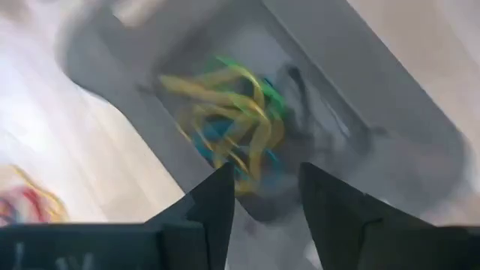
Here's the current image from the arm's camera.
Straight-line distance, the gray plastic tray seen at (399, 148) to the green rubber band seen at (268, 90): 113 mm.
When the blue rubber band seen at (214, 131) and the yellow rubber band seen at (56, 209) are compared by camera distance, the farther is the yellow rubber band.
